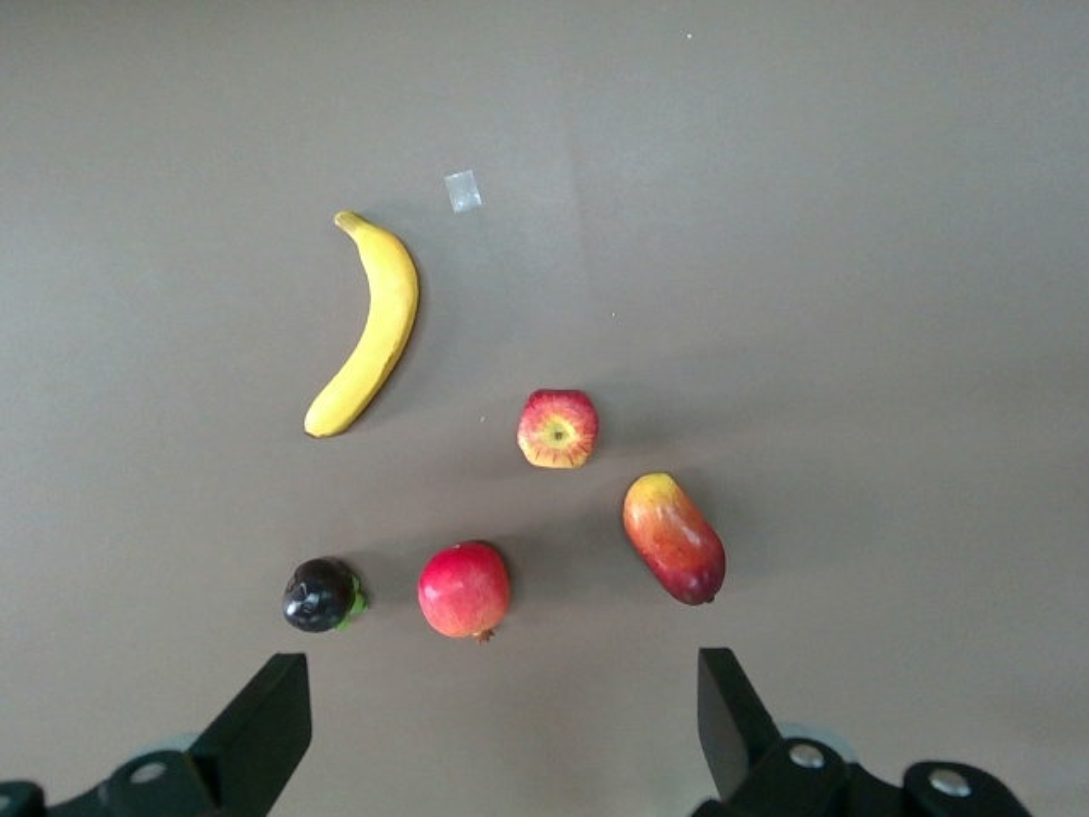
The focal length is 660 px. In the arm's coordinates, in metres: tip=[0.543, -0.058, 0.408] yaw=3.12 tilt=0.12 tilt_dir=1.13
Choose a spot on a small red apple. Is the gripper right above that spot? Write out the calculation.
Small red apple: pixel (557, 426)
Where the gripper would land: (559, 405)
Offset right in the image ≈ -0.002 m
Offset up in the image ≈ -0.016 m
Image right, in the arm's axes = (cos(yaw), sin(yaw)) = (cos(3.12), sin(3.12)) = (-1.000, 0.022)
Image up, in the arm's axes = (-sin(yaw), cos(yaw)) = (-0.022, -1.000)
Move = offset right × image right + offset up × image up = -0.002 × (-1.000, 0.022) + (-0.016) × (-0.022, -1.000) = (0.002, 0.016) m
Target = tip + move = (0.543, -0.058) + (0.002, 0.016) = (0.545, -0.042) m
Length of the move = √(0.002² + 0.016²) = 0.016 m
Lined up (within 0.02 m)? 0.016 < 0.02, so yes
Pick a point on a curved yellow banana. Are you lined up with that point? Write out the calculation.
Curved yellow banana: pixel (342, 400)
Where the gripper would land: (559, 405)
Offset right in the image ≈ -0.179 m
Offset up in the image ≈ 0.002 m
Image right, in the arm's axes = (cos(yaw), sin(yaw)) = (cos(3.12), sin(3.12)) = (-1.000, 0.022)
Image up, in the arm's axes = (-sin(yaw), cos(yaw)) = (-0.022, -1.000)
Move = offset right × image right + offset up × image up = -0.179 × (-1.000, 0.022) + 0.002 × (-0.022, -1.000) = (0.179, -0.006) m
Target = tip + move = (0.543, -0.058) + (0.179, -0.006) = (0.722, -0.064) m
Length of the move = √(0.179² + (-0.006)²) = 0.179 m
Lined up (within 0.02 m)? 0.179 ≥ 0.02, so no
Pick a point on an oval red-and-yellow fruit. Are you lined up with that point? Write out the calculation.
Oval red-and-yellow fruit: pixel (671, 535)
Where the gripper would land: (559, 405)
Offset right in the image ≈ 0.090 m
Offset up in the image ≈ -0.110 m
Image right, in the arm's axes = (cos(yaw), sin(yaw)) = (cos(3.12), sin(3.12)) = (-1.000, 0.022)
Image up, in the arm's axes = (-sin(yaw), cos(yaw)) = (-0.022, -1.000)
Move = offset right × image right + offset up × image up = 0.090 × (-1.000, 0.022) + (-0.110) × (-0.022, -1.000) = (-0.088, 0.112) m
Target = tip + move = (0.543, -0.058) + (-0.088, 0.112) = (0.455, 0.054) m
Length of the move = √((-0.088)² + 0.112²) = 0.142 m
Lined up (within 0.02 m)? 0.142 ≥ 0.02, so no
